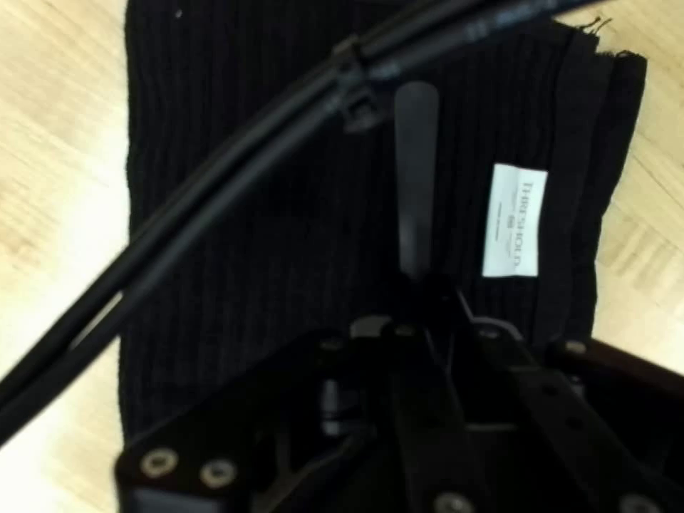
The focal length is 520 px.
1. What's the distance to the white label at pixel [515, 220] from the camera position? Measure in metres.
about 0.190 metres
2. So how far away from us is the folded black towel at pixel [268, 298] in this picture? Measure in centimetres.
about 18.4 centimetres
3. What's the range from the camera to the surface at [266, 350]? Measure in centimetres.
about 18.8 centimetres
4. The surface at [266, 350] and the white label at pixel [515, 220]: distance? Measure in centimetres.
about 10.1 centimetres
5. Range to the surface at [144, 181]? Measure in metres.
about 0.178 metres
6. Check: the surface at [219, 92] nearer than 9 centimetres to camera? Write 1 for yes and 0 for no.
0
